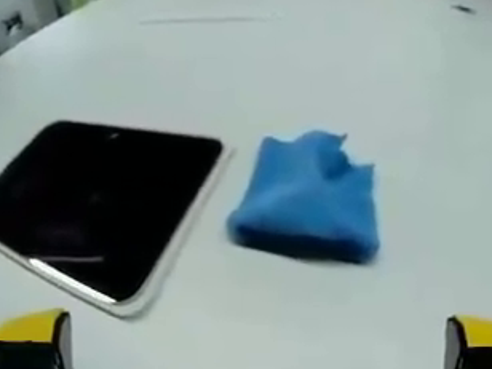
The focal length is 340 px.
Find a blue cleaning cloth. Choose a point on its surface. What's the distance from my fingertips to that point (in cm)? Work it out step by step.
Where the fingertips would meet: at (270, 305), depth ≈ 12.8 cm
Blue cleaning cloth: at (307, 205), depth ≈ 19.7 cm
Forward = object depth - fingertip depth = 19.7 - 12.8 = 6.9 cm
Right of the fingertips ≈ 2.7 cm
Down from the fingertips ≈ -3.3 cm
Straight-line distance = √(forward² + right² + down²) = √(6.9² + 2.7² + (-3.3)²) = 8.1 cm
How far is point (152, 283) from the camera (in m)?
0.185
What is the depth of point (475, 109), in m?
0.293
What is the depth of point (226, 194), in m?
0.241
